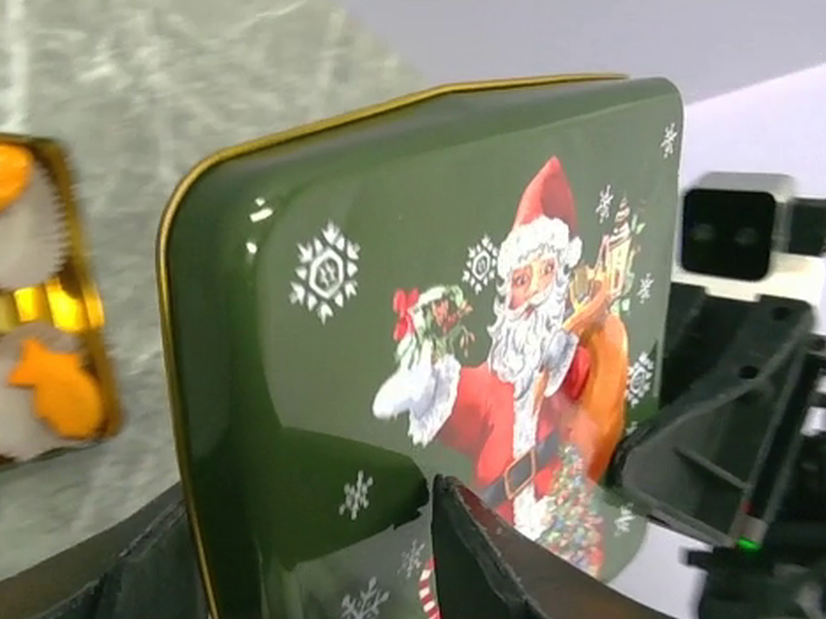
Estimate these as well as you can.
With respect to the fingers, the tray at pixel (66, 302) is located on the left.
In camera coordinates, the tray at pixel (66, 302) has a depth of 40.1 cm.
